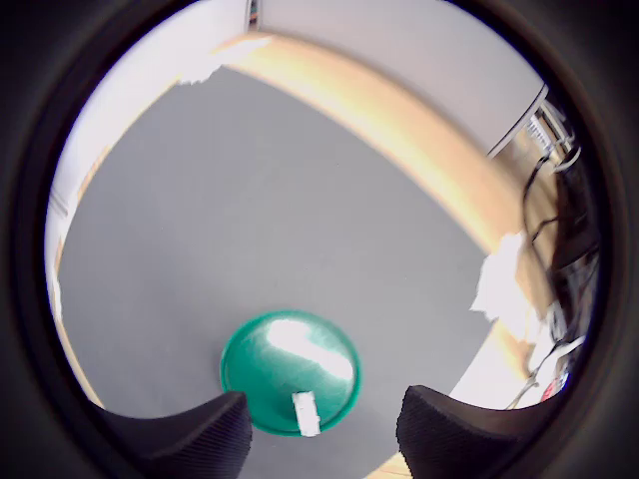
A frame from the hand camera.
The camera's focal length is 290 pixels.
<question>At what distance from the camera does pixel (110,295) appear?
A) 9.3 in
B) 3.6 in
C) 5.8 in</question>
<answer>C</answer>
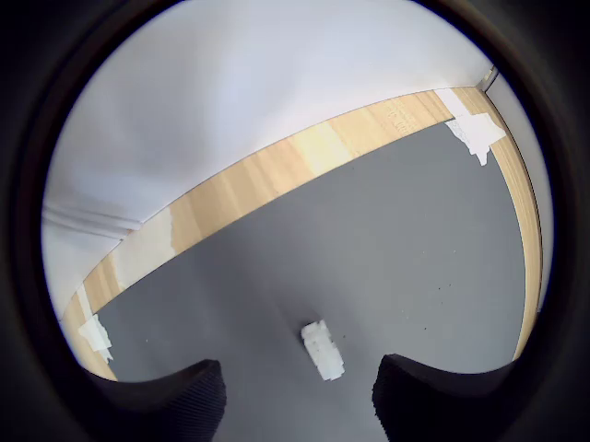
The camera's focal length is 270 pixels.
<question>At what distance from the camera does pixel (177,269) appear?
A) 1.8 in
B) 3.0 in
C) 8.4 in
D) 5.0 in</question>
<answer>D</answer>
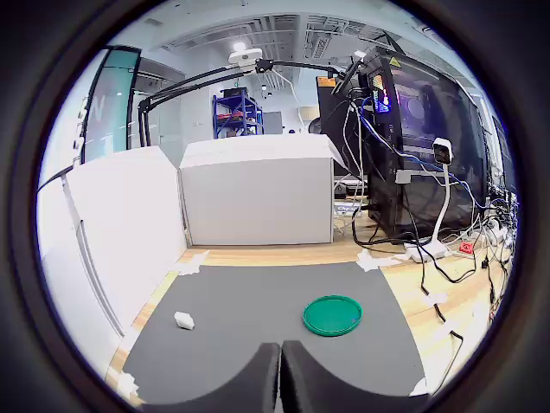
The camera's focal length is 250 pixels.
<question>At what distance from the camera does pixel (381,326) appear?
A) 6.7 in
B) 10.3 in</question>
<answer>B</answer>
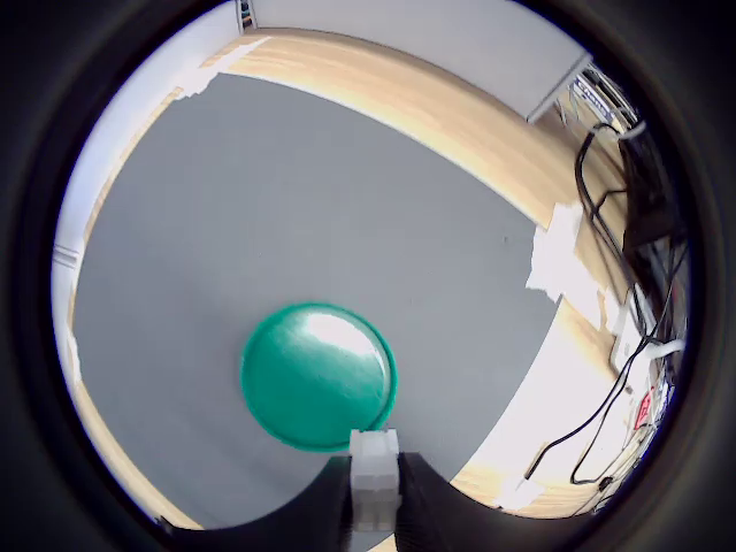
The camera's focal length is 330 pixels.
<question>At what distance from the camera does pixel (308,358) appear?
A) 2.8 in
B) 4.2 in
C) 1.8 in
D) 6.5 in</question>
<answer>D</answer>
